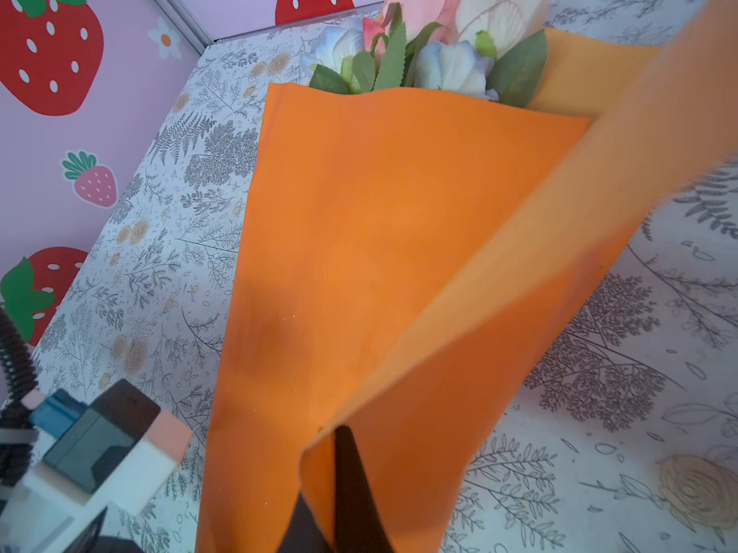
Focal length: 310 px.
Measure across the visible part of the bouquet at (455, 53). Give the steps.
Actual size ~ 20.3 cm
Edge pixels: (308, 53), (547, 53)
Size in the image = 547 - 308 = 239 px
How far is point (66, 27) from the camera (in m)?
0.47
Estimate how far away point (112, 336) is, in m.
0.40
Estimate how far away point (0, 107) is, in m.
0.44
